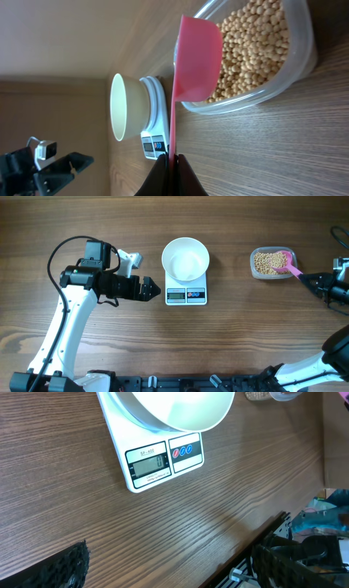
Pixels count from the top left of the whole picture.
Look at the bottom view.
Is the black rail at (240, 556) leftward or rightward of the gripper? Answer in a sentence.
The lateral correction needed for the black rail at (240, 556) is to the right.
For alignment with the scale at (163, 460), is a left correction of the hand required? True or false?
true
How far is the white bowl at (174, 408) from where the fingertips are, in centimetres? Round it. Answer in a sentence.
The gap from the gripper tips to the white bowl at (174, 408) is around 24 cm.
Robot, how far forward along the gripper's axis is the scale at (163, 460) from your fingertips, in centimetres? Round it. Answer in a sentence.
To be level with the scale at (163, 460), the gripper must still advance 19 cm.
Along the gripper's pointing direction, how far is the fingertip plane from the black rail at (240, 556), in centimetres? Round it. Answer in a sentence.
Along the gripper's pointing direction, the black rail at (240, 556) lies ahead of the fingertips by 25 cm.
